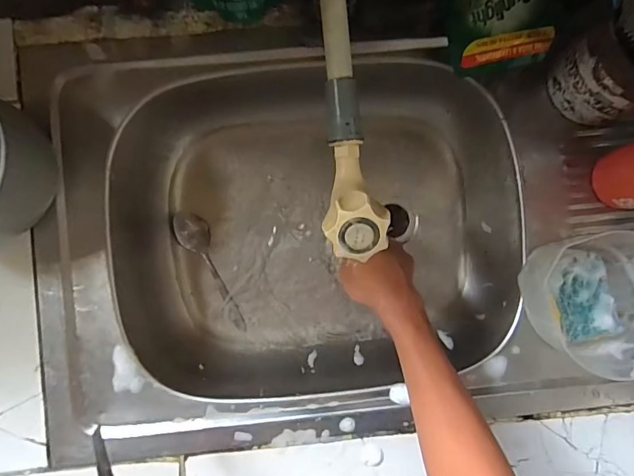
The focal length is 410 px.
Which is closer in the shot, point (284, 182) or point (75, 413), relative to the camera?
point (75, 413)

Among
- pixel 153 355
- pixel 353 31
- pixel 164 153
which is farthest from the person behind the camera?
pixel 164 153

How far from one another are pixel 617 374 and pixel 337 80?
39.9 centimetres

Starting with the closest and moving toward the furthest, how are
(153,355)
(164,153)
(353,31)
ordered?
1. (353,31)
2. (153,355)
3. (164,153)

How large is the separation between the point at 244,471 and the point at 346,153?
1.203 ft

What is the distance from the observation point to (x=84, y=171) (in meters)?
0.484

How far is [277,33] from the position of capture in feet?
1.569

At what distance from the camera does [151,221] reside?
21.67 inches

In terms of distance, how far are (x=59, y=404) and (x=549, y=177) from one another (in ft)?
1.983

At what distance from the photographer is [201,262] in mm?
579

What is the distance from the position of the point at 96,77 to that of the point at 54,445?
40.6 centimetres

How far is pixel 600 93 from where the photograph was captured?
0.385 metres

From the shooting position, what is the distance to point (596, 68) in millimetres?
369

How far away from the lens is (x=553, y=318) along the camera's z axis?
43.6 cm

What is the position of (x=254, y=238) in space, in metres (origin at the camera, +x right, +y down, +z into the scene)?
(-0.085, 0.000, 0.582)

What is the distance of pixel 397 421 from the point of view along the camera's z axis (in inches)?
18.03

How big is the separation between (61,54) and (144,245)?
0.767ft

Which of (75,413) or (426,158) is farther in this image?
(426,158)

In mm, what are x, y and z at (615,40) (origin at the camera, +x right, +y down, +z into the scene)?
(260, -172, 337)

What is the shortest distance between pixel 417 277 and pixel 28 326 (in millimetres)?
468

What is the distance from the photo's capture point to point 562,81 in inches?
16.87

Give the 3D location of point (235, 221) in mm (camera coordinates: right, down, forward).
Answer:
(-111, -24, 582)
